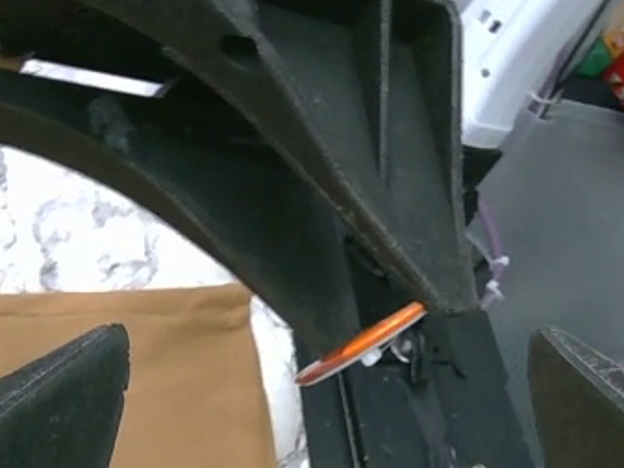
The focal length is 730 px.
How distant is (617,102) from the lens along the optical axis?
88.1 cm

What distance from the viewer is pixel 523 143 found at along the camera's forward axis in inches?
30.10

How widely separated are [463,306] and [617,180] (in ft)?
2.216

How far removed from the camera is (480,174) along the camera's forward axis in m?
0.468

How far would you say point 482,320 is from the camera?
55.8 centimetres

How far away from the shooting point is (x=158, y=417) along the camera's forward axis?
1.380ft

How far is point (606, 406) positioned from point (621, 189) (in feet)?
2.378

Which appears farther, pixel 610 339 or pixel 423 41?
pixel 610 339

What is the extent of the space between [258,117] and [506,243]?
50.8 cm

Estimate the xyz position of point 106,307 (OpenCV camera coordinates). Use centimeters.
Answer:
(-12.6, 4.6, 45.5)

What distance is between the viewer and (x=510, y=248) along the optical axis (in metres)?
0.633

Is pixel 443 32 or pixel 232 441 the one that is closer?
pixel 443 32

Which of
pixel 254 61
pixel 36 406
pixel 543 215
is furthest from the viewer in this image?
pixel 543 215

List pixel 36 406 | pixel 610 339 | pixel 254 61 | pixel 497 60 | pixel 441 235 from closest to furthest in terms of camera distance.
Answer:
pixel 36 406 → pixel 254 61 → pixel 441 235 → pixel 497 60 → pixel 610 339

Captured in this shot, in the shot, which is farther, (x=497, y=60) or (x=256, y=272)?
(x=497, y=60)

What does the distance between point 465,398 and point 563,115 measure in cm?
46.3

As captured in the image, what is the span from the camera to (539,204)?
0.692 metres

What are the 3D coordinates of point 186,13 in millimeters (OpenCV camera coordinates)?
(-25, -44, 149)

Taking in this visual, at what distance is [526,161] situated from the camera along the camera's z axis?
739 millimetres

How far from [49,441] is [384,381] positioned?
1.291 feet

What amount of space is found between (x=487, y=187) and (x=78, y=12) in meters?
0.559

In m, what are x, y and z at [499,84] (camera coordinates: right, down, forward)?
(0.111, -0.089, 0.424)

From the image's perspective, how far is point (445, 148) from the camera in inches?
7.25
